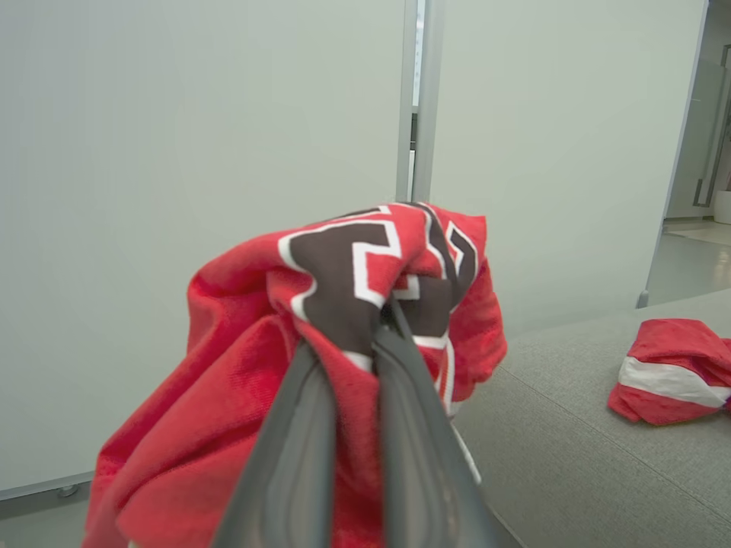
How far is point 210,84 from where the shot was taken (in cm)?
57.4

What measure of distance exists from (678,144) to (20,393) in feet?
5.755

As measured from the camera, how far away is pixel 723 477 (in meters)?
0.380

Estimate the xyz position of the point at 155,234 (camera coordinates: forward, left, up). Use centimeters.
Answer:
(60.2, 35.1, 6.6)

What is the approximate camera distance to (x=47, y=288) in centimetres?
55.1

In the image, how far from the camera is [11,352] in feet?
1.808

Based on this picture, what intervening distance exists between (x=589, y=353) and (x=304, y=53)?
2.241 ft

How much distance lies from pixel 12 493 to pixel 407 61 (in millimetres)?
1091

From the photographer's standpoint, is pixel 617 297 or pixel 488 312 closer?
pixel 488 312

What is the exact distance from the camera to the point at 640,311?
0.792 metres

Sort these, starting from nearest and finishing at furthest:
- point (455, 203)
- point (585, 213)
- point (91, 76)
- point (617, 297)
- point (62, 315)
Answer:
point (91, 76) → point (62, 315) → point (455, 203) → point (585, 213) → point (617, 297)

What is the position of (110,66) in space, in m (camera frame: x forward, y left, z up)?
(0.507, 0.375, 0.307)

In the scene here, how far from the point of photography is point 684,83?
1.088m

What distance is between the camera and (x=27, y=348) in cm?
56.0

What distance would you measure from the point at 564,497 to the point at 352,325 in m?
0.548

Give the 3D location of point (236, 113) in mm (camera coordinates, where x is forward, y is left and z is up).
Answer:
(604, 216, 271)

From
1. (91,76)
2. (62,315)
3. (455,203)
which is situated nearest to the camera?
(91,76)

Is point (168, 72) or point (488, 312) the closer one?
point (488, 312)

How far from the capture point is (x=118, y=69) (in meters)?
0.512

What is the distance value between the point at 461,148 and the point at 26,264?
2.726ft

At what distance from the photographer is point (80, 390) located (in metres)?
0.614

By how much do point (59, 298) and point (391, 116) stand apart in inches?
26.44

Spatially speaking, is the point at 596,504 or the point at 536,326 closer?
the point at 596,504
